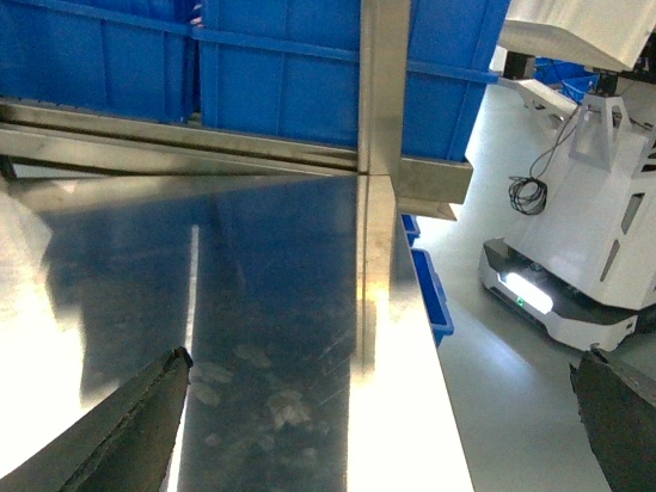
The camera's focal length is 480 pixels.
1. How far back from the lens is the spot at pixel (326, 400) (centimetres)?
About 35.5 cm.
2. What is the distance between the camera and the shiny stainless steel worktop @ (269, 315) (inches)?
About 17.5 in.
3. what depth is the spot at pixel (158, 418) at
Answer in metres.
About 0.089 m.
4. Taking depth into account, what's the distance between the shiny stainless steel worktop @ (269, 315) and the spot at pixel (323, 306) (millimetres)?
About 52 mm.
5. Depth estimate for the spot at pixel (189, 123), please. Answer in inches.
About 32.4 in.
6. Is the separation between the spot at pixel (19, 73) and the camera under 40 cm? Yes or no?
No.
